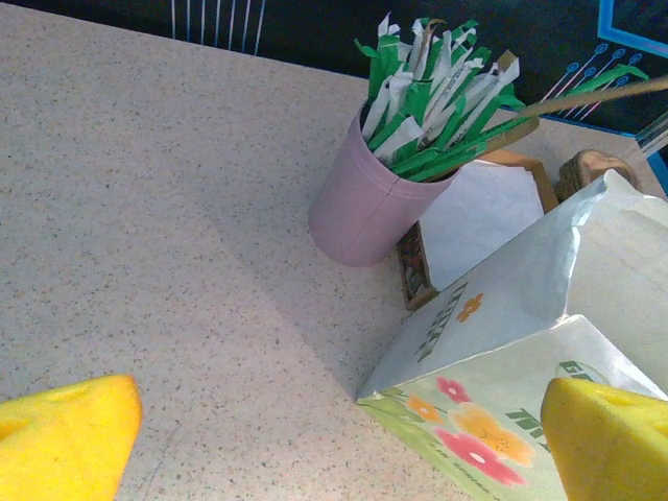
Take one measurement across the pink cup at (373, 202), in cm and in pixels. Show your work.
Real size ≈ 9.2 cm
Opposite edges: (328, 176), (411, 224)
Size in the image = √((411 − 328)² + (224 − 176)²) = 96 px
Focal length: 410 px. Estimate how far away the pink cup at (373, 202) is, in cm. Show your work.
Distance from the camera = focal length × real size / size in the image = 410 × 9.2 / 96 = 39.3 cm
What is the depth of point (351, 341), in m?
0.412
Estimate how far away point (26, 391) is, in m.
0.311
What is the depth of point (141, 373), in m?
0.341
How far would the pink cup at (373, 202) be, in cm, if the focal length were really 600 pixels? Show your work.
Distance from the camera = focal length × real size / size in the image = 600 × 9.2 / 96 = 57.5 cm
